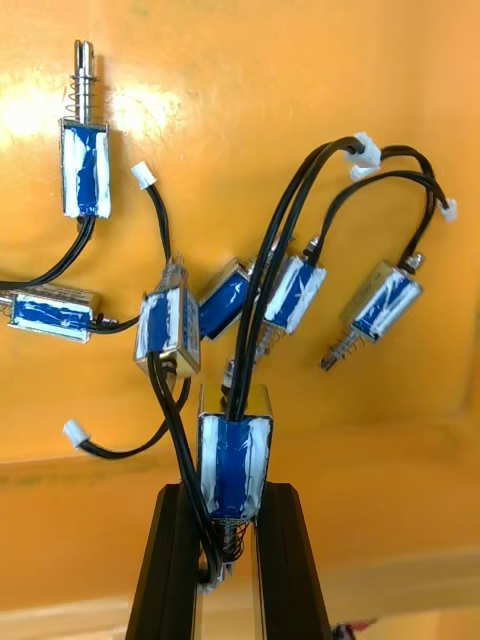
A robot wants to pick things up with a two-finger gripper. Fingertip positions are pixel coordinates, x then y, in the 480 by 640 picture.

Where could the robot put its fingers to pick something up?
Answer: [[333, 285], [398, 330]]

